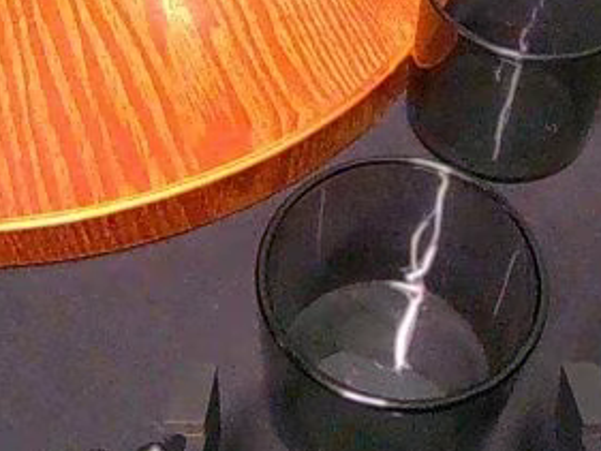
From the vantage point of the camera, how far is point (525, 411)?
0.228m

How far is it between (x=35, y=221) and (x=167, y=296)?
0.043 meters

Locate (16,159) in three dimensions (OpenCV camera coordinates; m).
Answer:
(-0.091, -0.022, 0.277)

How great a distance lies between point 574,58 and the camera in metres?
0.229

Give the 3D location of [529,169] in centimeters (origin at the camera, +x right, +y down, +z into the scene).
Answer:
(7.4, -1.8, 26.7)

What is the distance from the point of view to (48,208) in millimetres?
266

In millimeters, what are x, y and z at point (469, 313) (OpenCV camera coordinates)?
(48, 25, 240)

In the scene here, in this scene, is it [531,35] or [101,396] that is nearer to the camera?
[101,396]

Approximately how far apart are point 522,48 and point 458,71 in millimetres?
67

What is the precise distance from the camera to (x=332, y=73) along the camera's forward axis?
0.978ft

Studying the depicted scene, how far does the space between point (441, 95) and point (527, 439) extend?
105 mm

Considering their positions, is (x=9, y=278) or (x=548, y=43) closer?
(x=9, y=278)

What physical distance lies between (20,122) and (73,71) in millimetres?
28

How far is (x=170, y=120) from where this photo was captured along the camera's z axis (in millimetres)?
286

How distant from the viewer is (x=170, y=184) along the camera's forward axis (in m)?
0.248

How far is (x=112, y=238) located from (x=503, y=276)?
11.4 centimetres

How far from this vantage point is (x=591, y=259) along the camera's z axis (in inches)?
10.03

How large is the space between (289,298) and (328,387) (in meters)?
0.052

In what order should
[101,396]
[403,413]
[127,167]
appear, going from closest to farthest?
[403,413] < [101,396] < [127,167]

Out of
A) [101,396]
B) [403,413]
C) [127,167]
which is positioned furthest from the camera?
[127,167]

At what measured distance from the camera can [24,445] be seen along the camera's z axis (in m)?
0.226

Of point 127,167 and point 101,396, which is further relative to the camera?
point 127,167

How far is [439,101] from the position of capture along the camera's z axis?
0.865 ft
